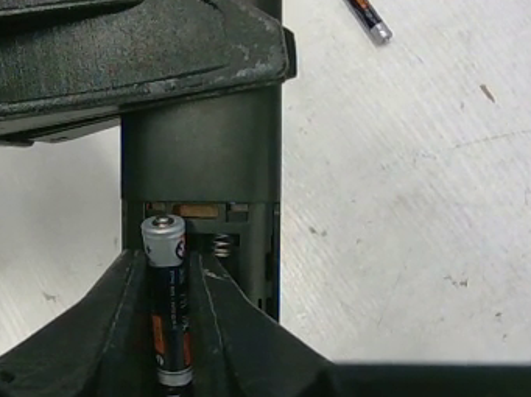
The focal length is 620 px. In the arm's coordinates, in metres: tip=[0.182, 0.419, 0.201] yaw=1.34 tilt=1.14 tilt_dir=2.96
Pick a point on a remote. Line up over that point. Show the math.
Remote: at (203, 153)
Where the gripper would land: (165, 266)
Gap right in the picture ≈ 0.010 m
Gap up in the picture ≈ 0.025 m
Picture right, in the arm's axes = (cos(yaw), sin(yaw)) = (cos(1.34), sin(1.34)) = (0.229, 0.973)
Picture up, in the arm's axes = (-sin(yaw), cos(yaw)) = (-0.973, 0.229)
Move = gap right · picture right + gap up · picture up = 0.010 · (0.229, 0.973) + 0.025 · (-0.973, 0.229) = (-0.022, 0.015) m
Goal = tip + move = (0.182, 0.419) + (-0.022, 0.015) = (0.160, 0.434) m
Distance to move = √((-0.022)² + 0.015²) = 0.027 m
Lined up before moving (within 0.02 m)? 0.027 ≥ 0.02, so no
